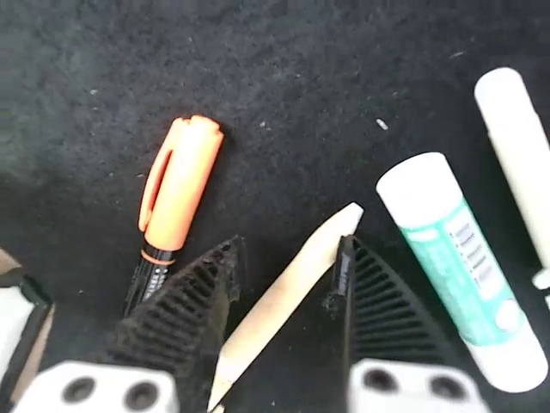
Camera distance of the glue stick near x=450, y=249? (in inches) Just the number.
4.2
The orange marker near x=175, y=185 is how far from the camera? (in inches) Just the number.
4.4
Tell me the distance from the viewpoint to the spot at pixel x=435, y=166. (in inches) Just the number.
4.1
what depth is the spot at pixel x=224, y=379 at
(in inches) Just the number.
5.5
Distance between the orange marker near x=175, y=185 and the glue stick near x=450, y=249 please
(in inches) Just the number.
3.1
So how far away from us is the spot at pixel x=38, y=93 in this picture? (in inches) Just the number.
4.4
